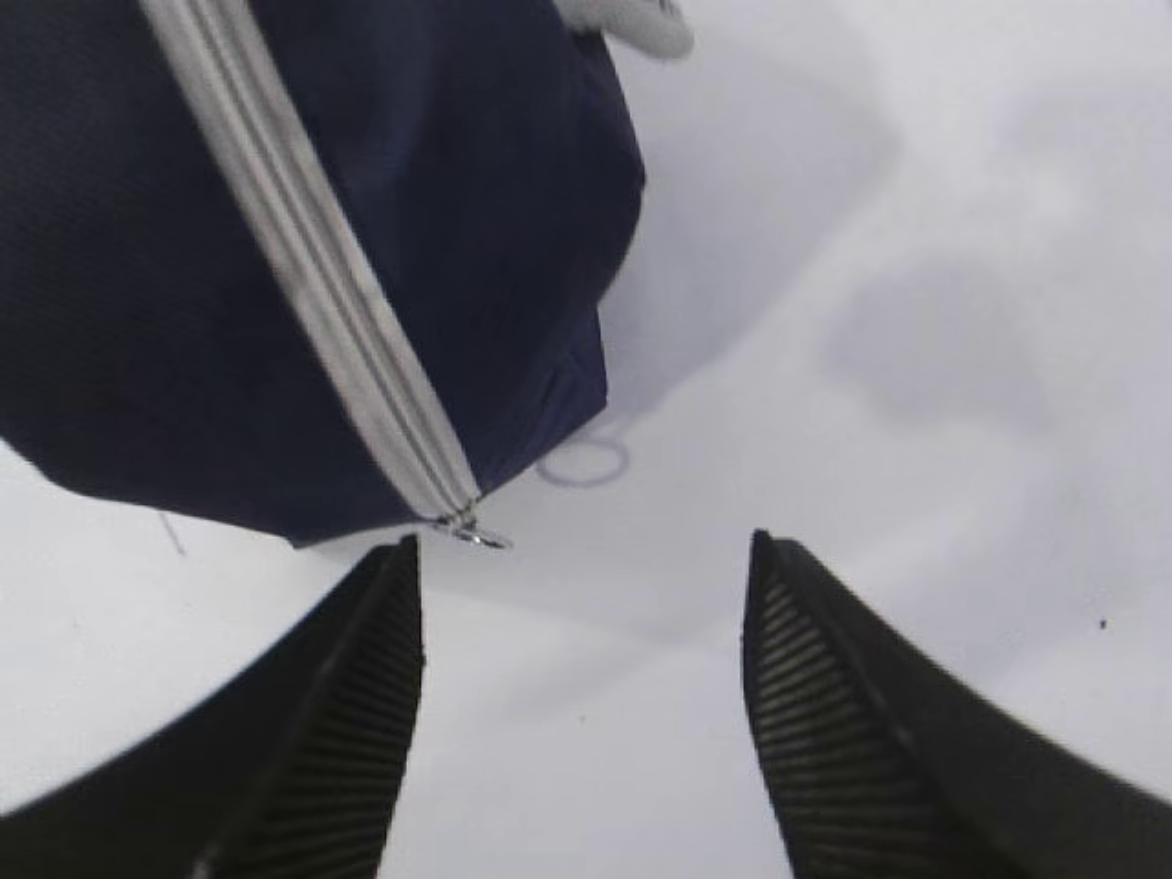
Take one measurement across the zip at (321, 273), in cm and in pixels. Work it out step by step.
Physical size ≈ 1.4 cm
Endpoints: (282, 292), (363, 253)
Size in the image = √((363 − 282)² + (292 − 253)²) = 90 px
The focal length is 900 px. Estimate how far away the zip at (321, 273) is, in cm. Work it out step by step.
Depth = focal length × physical size ÷ size in the image = 900 × 1.4 ÷ 90 = 14.0 cm
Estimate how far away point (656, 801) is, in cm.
33.6
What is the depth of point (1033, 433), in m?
0.382
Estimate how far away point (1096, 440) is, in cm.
38.6
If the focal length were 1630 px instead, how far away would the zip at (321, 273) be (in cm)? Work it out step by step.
Depth = focal length × physical size ÷ size in the image = 1630 × 1.4 ÷ 90 = 25.4 cm
